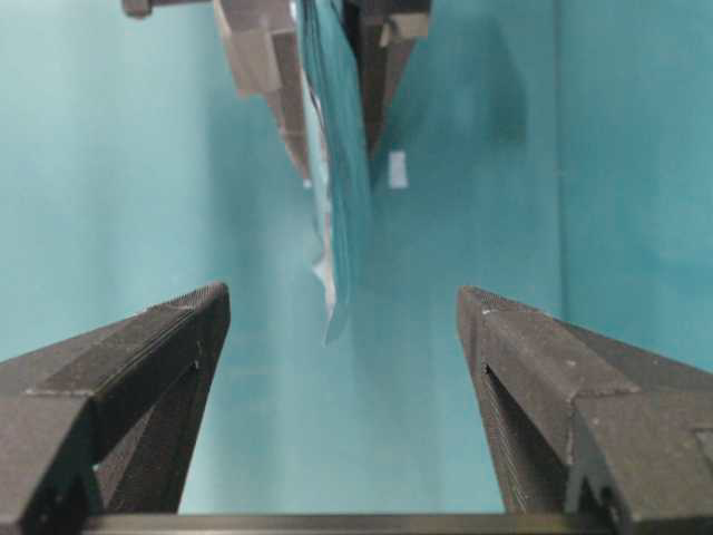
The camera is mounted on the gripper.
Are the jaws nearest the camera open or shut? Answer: Open, spread apart
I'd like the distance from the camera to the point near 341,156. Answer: 9.1 inches.
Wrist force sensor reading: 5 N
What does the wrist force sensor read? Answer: 5 N
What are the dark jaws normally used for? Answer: Gripping and holding objects
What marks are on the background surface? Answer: It is mostly plain, with a few small pale marks.
